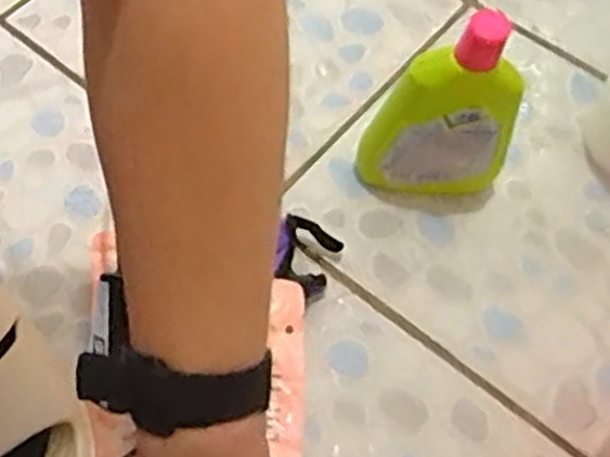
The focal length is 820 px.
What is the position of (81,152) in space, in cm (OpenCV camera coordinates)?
(-17.9, -6.1, 63.7)

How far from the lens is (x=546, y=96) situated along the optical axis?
714 millimetres

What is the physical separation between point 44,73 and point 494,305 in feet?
1.294

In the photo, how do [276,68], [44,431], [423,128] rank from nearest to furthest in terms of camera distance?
1. [276,68]
2. [44,431]
3. [423,128]

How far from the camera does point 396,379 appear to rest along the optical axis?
0.575m

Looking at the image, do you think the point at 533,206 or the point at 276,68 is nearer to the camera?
the point at 276,68

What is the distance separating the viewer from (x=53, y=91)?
0.648 m

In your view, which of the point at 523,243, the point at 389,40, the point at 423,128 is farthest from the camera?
the point at 389,40

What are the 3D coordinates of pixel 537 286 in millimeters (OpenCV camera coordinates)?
(163, 40, 626)

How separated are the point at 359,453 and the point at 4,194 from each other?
31.7 cm

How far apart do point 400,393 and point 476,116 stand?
0.191 metres

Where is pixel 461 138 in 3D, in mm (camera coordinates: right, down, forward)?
(105, -63, 587)

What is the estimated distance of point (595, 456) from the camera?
57.2cm

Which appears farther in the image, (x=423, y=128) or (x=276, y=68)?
(x=423, y=128)

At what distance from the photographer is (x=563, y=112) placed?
70.7cm

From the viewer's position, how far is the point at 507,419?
1.889 feet

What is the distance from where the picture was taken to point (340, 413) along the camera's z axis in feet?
1.824

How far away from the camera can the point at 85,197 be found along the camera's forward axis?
62.0 cm

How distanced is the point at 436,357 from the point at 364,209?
122mm

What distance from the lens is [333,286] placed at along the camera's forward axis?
0.604 m

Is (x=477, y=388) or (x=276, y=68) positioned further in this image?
(x=477, y=388)

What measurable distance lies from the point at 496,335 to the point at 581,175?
161 mm

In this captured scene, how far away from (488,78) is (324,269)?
0.574 ft
